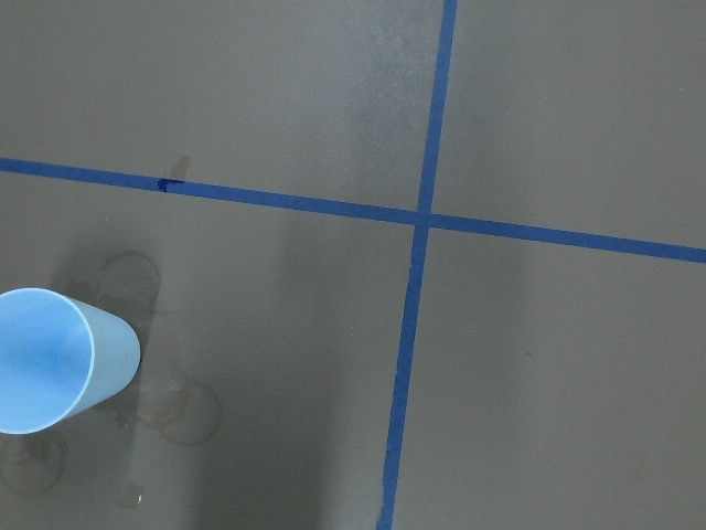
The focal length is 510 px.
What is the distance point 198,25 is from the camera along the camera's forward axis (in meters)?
0.384

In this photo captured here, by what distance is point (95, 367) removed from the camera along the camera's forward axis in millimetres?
272

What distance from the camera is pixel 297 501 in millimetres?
334

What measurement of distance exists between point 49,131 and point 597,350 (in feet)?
1.380

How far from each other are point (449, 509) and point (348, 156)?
0.818 ft

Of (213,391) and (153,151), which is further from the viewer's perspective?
(153,151)

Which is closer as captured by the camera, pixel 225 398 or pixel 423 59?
pixel 225 398

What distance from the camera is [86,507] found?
33.7 centimetres

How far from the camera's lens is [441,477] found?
33.5cm

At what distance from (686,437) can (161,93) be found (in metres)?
0.437

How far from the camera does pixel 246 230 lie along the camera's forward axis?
0.361m

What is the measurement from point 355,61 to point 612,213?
21.5 cm

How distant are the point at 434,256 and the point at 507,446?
0.135m

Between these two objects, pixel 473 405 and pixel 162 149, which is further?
pixel 162 149

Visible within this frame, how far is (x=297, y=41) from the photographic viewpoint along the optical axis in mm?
380

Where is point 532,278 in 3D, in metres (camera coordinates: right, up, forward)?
(0.124, -0.011, 0.352)

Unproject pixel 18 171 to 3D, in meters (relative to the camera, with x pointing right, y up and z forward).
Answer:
(-0.245, 0.067, 0.371)

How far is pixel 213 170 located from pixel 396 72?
152 mm

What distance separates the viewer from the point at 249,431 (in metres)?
0.341

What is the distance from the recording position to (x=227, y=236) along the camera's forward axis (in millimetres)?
360

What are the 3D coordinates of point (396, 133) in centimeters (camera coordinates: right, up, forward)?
(3.1, 9.4, 36.8)
